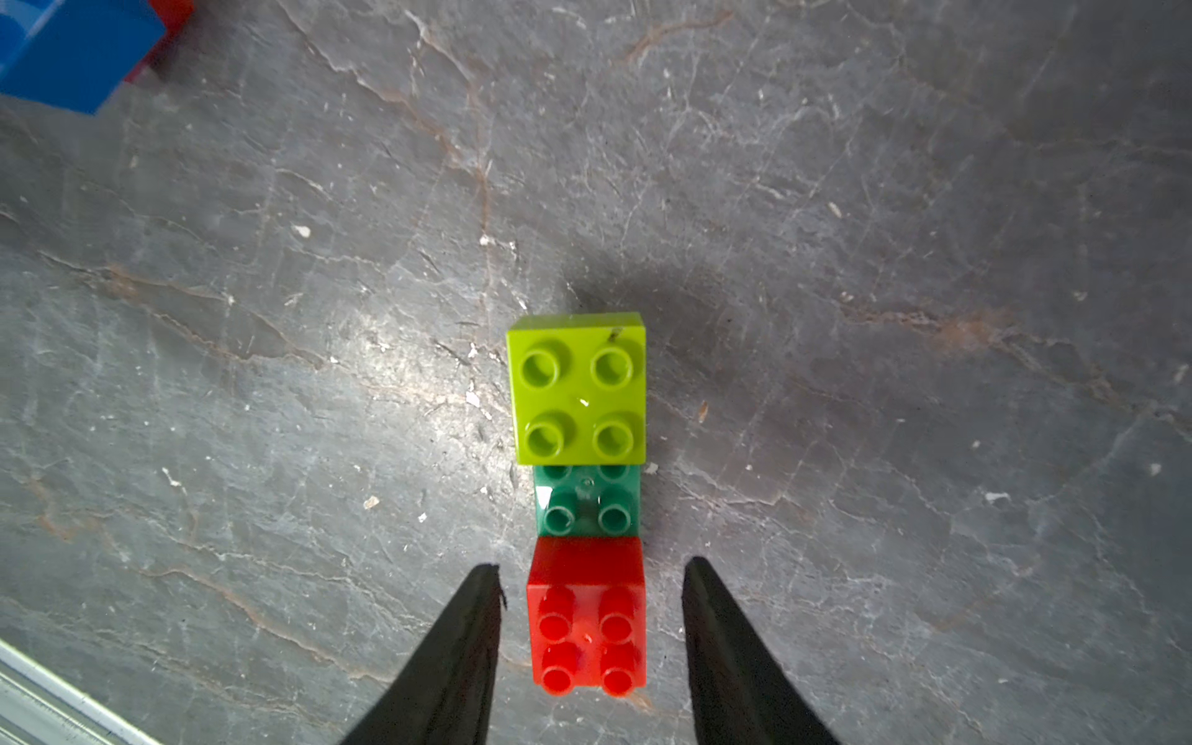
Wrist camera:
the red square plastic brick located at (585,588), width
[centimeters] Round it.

3 cm

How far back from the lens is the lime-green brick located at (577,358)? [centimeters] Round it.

10 cm

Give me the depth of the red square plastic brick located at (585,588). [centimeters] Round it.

11 cm

